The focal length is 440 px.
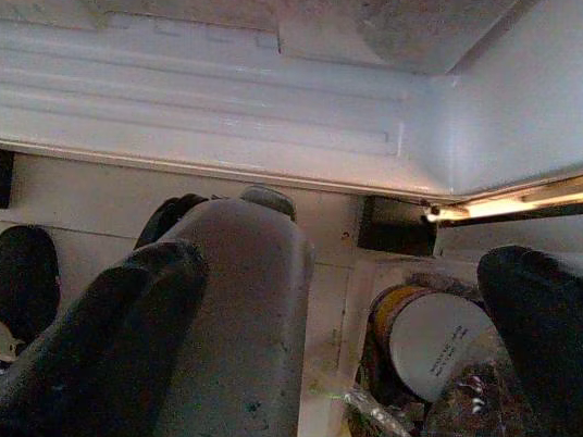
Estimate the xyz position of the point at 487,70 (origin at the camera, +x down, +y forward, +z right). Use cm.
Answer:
(-12.4, 36.3, 16.4)

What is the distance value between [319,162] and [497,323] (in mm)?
333

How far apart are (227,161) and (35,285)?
0.294 m

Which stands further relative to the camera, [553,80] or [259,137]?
[259,137]

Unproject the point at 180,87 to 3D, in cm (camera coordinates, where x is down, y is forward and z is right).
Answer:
(-12.0, 40.7, -10.2)

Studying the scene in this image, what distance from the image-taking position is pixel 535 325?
0.262 feet

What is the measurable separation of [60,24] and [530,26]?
1.276 feet

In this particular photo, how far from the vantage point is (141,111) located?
0.410 metres

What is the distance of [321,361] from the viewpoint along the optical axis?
56.1 centimetres

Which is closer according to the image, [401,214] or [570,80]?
[570,80]

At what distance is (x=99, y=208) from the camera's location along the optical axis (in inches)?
21.21

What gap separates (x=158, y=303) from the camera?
0.079m

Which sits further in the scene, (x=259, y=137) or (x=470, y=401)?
(x=259, y=137)

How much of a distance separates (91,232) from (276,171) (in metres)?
0.266

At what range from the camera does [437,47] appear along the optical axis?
1.232 feet

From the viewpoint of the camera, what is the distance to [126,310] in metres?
0.069

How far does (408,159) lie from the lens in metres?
0.413

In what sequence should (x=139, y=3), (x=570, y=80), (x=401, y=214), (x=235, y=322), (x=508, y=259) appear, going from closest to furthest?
(x=508, y=259) < (x=235, y=322) < (x=570, y=80) < (x=139, y=3) < (x=401, y=214)

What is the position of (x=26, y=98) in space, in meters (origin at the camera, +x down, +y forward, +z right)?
(-0.111, 0.414, -0.245)

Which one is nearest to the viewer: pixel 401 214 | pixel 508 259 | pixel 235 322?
pixel 508 259

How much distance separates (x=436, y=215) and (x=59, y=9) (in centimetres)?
41.4

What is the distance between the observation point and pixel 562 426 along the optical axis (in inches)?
2.85

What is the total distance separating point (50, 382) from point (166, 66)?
0.391 m
